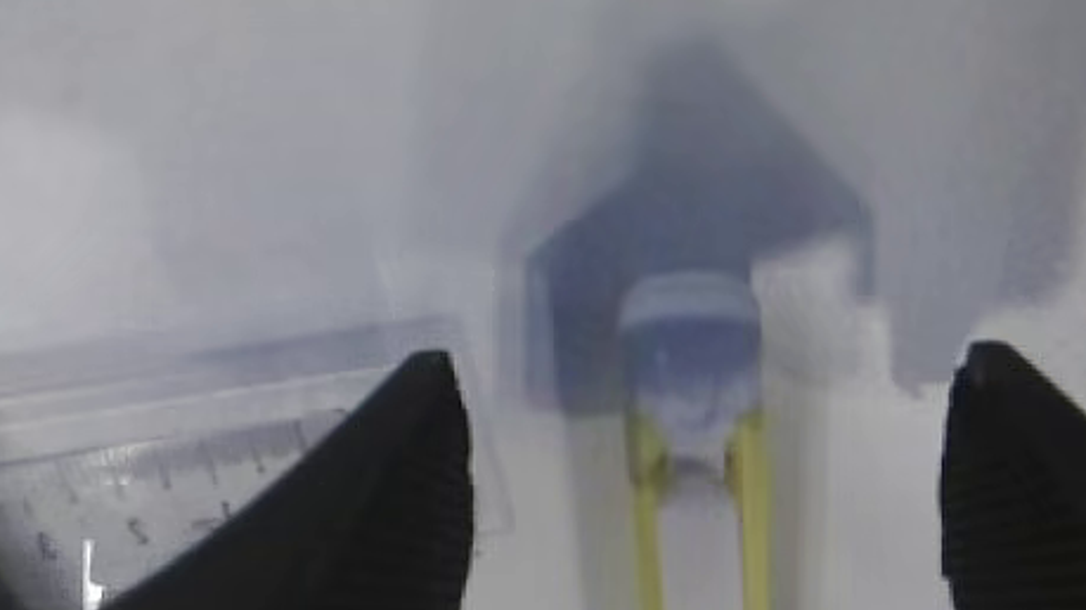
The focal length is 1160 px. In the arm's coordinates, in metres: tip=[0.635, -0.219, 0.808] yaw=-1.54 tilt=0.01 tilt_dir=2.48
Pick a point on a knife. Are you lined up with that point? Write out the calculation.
Knife: at (701, 563)
Spot straight below the gripper: (698, 381)
Error right in the picture ≈ 0.000 m
Error up in the picture ≈ -0.021 m
Picture right, in the arm's axes = (cos(yaw), sin(yaw)) = (cos(-1.54), sin(-1.54)) = (0.031, -1.000)
Picture up, in the arm's axes = (-sin(yaw), cos(yaw)) = (1.000, 0.031)
Move = error right * picture right + error up * picture up = 0.000 * (0.031, -1.000) + (-0.021) * (1.000, 0.031) = (-0.021, -0.001) m
Goal = tip + move = (0.635, -0.219) + (-0.021, -0.001) = (0.614, -0.220) m
Distance to move = sqrt((-0.021)^2 + (-0.001)^2) = 0.021 m
Lined up (within 0.02 m)? 0.021 >= 0.02, so no
